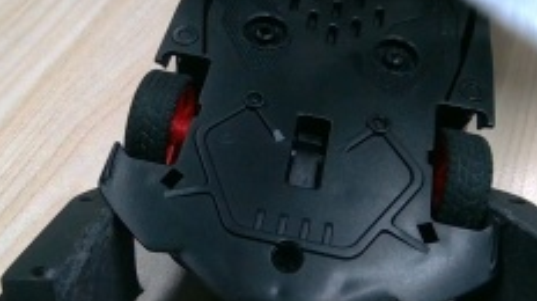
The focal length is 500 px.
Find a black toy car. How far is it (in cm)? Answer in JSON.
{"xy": [299, 170], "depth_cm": 8.2}
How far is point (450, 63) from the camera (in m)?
0.09
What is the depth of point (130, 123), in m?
0.08
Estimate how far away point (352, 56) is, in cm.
8.9
